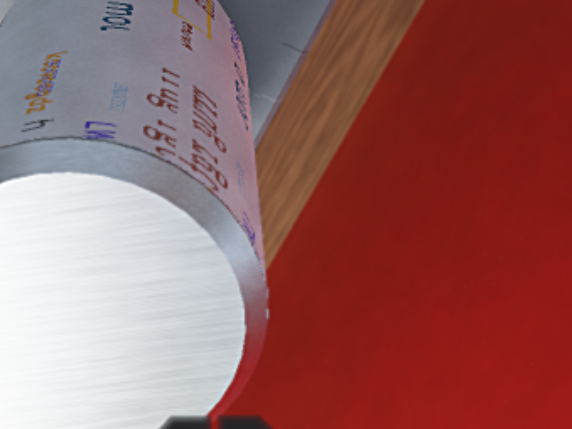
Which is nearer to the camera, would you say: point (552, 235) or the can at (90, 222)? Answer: The can at (90, 222)
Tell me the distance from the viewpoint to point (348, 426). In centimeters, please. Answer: About 94.1 centimetres
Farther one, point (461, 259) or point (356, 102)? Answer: Point (356, 102)
